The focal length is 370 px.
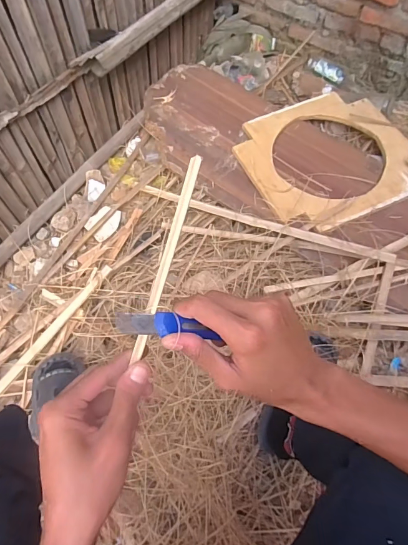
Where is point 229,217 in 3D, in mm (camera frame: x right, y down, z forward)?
(65, -159, 1077)

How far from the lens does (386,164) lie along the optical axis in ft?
3.771

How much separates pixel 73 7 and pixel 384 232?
0.980m

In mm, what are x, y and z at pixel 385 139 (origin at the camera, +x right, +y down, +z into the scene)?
(527, -398, 1162)

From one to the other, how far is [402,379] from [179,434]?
523mm

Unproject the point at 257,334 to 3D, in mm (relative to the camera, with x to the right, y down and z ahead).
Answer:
(39, 47, 296)

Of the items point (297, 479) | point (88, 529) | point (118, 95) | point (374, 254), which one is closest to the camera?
point (88, 529)

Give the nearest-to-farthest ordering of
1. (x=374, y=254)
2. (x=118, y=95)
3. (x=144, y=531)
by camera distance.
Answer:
(x=144, y=531) → (x=374, y=254) → (x=118, y=95)

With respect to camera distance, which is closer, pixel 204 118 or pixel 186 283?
pixel 186 283

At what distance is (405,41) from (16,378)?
1509mm

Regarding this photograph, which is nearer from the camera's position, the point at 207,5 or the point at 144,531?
the point at 144,531

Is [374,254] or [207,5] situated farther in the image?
[207,5]

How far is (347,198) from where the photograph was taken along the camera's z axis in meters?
1.090

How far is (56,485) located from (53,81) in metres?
0.944

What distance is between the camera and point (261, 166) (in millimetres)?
1143

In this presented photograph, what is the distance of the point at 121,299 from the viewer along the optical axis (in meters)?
0.954

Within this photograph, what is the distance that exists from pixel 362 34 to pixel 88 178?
1032 millimetres

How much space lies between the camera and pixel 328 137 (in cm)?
122.9

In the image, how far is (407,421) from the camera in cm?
33.9

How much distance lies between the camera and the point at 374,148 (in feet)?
4.052

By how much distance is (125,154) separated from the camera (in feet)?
4.009

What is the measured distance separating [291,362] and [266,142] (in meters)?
1.011

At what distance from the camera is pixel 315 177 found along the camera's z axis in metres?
1.121
